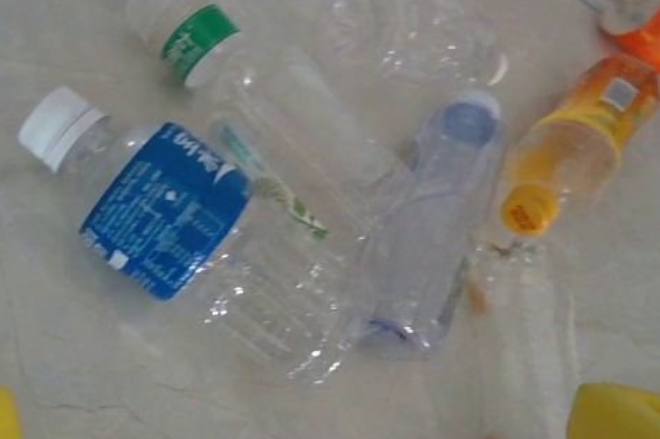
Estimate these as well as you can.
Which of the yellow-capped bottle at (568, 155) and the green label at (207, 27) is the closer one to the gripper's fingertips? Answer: The green label.
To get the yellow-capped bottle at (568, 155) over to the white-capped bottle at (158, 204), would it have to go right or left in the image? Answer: Left.
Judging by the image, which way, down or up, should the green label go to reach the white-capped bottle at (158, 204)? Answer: Down.
